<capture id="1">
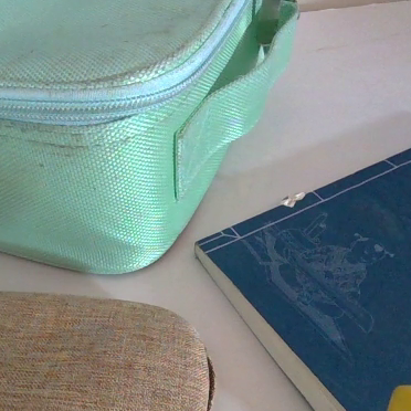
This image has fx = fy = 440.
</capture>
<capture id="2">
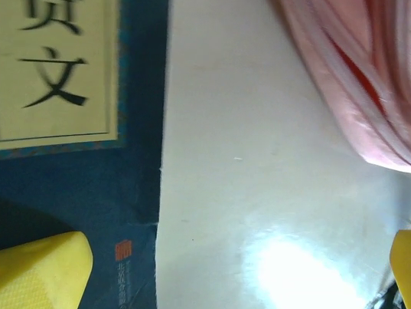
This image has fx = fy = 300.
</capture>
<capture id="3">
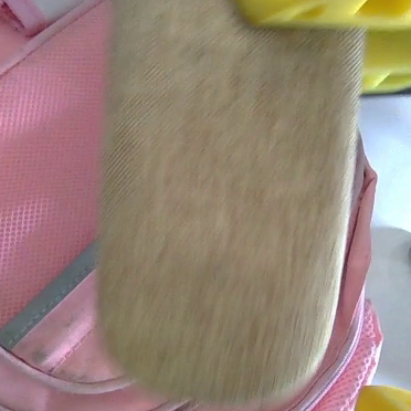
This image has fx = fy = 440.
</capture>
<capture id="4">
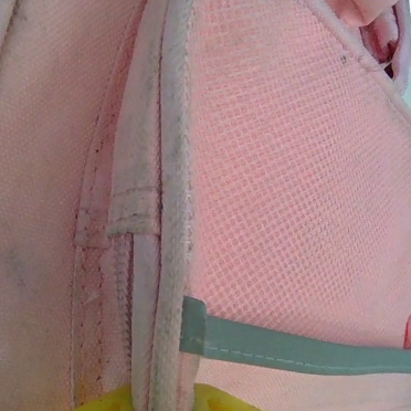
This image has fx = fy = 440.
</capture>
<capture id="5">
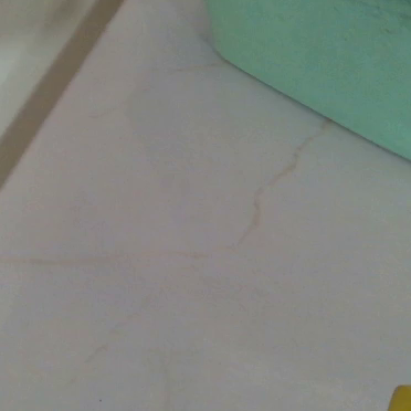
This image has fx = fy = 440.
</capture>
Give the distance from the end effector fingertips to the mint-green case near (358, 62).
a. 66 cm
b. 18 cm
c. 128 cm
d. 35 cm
b.

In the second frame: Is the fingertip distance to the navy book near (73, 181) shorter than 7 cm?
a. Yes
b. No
a.

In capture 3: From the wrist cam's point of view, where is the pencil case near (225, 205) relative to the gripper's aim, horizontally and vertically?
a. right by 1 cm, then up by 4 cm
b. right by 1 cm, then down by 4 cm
a.

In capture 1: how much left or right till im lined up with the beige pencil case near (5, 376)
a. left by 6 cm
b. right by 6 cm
a.

